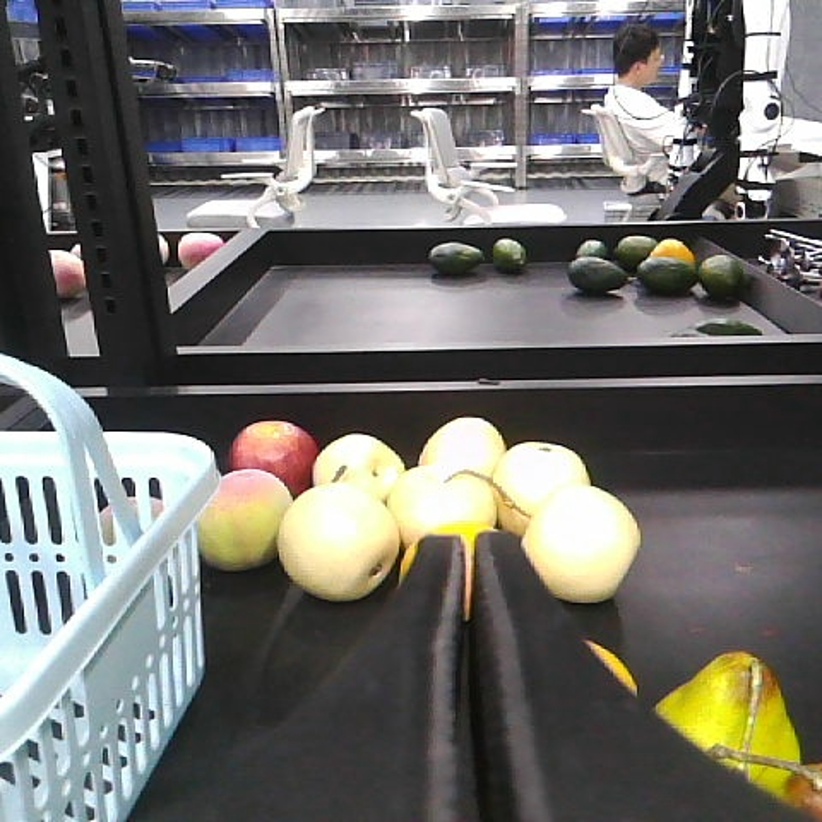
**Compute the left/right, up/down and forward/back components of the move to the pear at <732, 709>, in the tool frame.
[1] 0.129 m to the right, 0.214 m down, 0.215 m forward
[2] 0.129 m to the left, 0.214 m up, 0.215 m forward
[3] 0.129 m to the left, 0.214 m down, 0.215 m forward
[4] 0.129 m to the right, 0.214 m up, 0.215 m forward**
1

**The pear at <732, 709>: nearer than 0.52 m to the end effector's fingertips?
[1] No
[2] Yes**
2

